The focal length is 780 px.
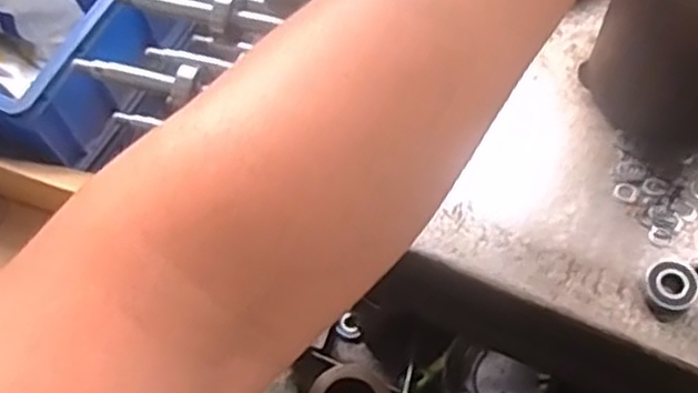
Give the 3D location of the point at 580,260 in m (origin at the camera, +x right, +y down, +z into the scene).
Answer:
(0.156, 0.043, 0.514)

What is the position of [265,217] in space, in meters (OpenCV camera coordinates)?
(-0.025, 0.006, 0.233)

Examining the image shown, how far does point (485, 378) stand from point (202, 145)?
71.9 cm

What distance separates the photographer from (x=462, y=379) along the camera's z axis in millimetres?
888

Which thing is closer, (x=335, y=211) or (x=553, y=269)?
(x=335, y=211)

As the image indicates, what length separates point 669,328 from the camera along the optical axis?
0.490 m

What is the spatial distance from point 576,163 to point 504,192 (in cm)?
5.7

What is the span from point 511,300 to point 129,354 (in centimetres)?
70.9

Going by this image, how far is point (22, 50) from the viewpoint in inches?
38.81

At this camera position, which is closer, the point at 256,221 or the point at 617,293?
the point at 256,221

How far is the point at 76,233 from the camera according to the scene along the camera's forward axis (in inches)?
9.06

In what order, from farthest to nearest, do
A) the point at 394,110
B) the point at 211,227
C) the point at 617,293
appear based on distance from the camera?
the point at 617,293 → the point at 394,110 → the point at 211,227

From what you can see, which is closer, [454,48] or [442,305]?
[454,48]

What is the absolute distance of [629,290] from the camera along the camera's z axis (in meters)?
0.502

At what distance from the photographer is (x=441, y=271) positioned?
0.891 meters

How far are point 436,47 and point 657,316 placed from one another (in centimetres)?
31.0

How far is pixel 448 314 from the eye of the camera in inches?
35.06

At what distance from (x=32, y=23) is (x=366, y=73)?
767 mm

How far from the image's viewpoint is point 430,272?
899 millimetres

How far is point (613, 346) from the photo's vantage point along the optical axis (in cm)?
84.2

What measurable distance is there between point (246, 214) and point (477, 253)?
31.6 cm

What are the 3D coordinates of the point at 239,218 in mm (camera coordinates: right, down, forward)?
(-32, 6, 230)

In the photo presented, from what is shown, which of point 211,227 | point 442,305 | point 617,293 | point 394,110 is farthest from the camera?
point 442,305
